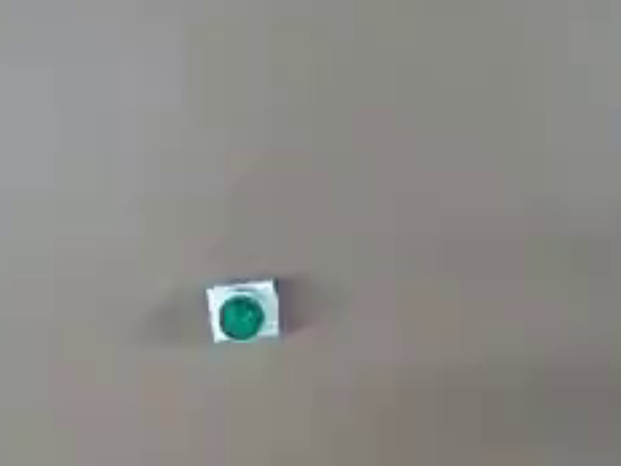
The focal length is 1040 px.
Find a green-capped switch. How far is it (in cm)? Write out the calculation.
Position in the image: (242, 306)
Opposite edges: (209, 316), (275, 308)
Size in pixels = sqrt((275 - 209)^2 + (316 - 308)^2) = 66 px
Actual size: about 3.7 cm
Depth = focal length * actual size / size in pixels = 1040 * 3.7 / 66 = 58.3 cm
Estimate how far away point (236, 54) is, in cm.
59.7
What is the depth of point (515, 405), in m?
0.623
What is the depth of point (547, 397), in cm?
62.2
